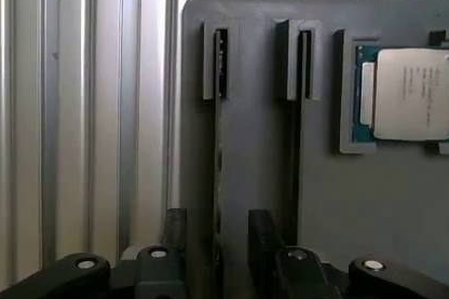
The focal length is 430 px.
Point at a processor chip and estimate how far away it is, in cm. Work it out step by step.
Pixel: (416, 79)
Edge pixels: (416, 49), (416, 140)
Apparent size = 140 − 49 = 91 px
Actual size ≈ 4.2 cm
Distance = focal length × actual size ÷ apparent size = 430 × 4.2 ÷ 91 = 19.8 cm
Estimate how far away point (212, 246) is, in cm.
21.3
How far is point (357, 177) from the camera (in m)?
0.208
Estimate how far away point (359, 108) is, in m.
0.195
